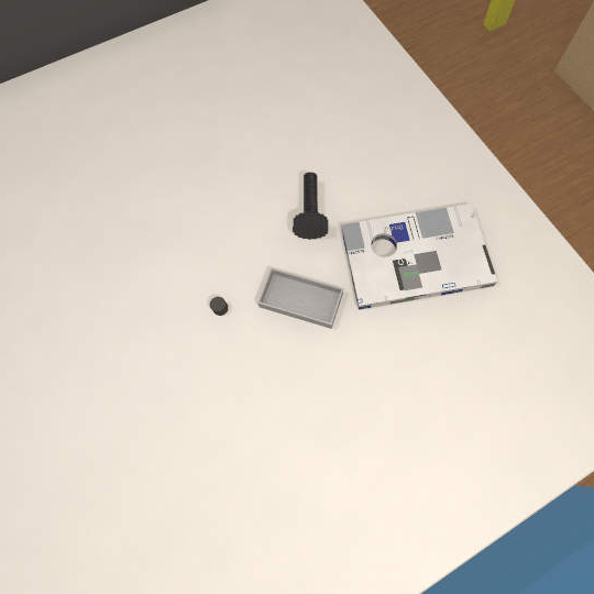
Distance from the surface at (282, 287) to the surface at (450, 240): 236 mm
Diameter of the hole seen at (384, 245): 36 mm
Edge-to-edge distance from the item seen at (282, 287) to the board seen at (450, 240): 15 mm
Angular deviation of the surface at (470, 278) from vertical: 90°
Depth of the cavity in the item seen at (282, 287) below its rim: 16 mm
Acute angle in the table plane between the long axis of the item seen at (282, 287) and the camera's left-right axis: 19°
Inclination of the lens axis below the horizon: 70°
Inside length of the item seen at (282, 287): 95 mm
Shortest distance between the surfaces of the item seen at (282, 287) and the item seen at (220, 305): 41 mm
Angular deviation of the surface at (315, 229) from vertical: 1°
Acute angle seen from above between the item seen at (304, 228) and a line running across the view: 90°
